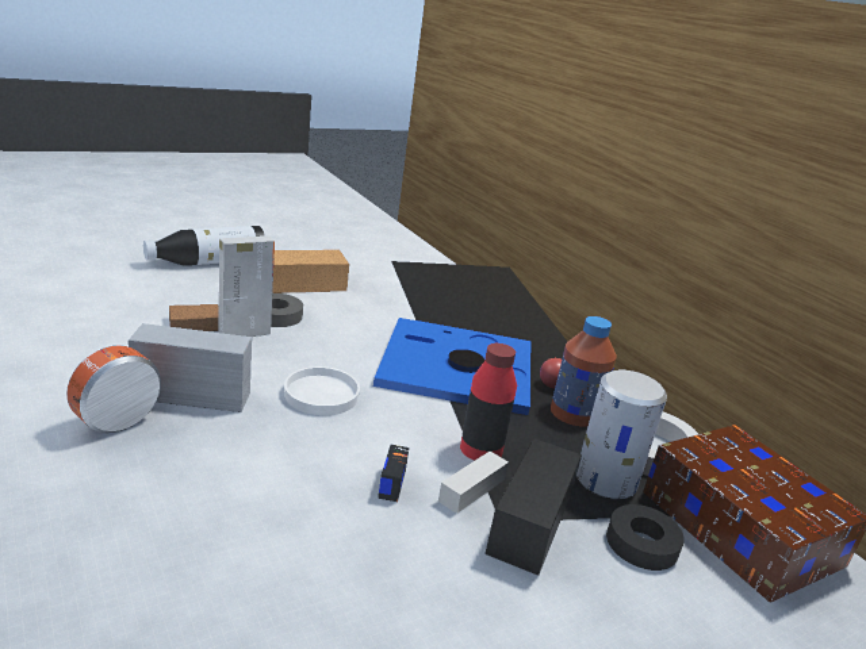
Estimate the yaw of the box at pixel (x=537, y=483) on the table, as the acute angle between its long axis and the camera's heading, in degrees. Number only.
19
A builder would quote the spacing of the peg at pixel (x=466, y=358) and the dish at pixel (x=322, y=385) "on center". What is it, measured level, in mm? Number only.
199
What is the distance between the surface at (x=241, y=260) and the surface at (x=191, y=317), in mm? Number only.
111
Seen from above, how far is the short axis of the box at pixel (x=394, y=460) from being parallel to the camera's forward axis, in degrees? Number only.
83
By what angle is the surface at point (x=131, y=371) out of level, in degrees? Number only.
90
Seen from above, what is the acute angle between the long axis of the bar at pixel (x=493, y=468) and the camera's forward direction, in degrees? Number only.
37
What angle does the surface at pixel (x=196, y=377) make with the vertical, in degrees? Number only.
0
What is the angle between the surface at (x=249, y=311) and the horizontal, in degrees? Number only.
90
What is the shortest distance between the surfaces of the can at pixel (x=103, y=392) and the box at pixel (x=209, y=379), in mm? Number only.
6
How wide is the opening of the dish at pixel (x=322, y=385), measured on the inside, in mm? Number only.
82
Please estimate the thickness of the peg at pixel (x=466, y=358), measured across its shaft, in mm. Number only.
48
